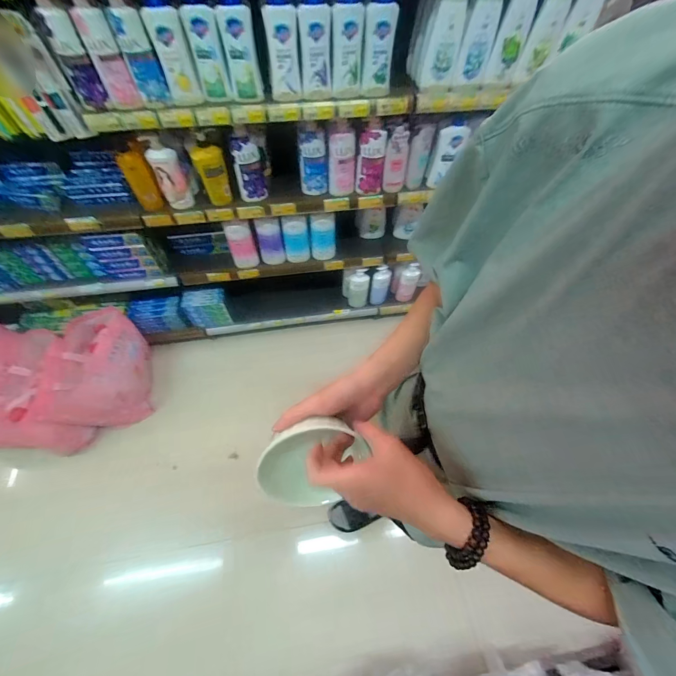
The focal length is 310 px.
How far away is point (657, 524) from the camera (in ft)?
0.597

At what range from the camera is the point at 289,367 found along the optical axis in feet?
5.708

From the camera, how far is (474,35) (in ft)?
2.590

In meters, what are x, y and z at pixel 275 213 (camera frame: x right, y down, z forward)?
(-0.227, -0.450, 1.120)

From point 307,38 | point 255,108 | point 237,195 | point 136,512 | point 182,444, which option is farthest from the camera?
point 182,444

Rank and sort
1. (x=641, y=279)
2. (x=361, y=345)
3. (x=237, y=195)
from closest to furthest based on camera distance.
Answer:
(x=641, y=279), (x=237, y=195), (x=361, y=345)

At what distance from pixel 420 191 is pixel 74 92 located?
104.5cm

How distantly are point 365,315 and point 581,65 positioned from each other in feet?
4.880

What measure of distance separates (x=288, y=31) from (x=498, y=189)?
2.698 ft

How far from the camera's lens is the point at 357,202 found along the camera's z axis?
114.0 cm

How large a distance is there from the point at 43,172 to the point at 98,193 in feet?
0.684

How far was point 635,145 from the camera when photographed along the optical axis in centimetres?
17.0

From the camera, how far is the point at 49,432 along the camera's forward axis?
1223 mm

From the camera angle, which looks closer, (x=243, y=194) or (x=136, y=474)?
(x=243, y=194)

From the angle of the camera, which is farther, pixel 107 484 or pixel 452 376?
pixel 107 484

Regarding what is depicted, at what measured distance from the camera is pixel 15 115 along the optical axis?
32.69 inches

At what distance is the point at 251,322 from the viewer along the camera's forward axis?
1593 mm

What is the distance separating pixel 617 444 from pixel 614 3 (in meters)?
1.228

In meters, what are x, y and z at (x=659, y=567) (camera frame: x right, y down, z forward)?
(0.209, 0.149, 0.201)

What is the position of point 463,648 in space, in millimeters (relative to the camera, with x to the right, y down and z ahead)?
(426, 1054, 1052)

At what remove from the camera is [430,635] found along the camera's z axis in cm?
110.9

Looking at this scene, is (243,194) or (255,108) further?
(243,194)

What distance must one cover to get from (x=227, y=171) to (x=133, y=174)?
0.275 m
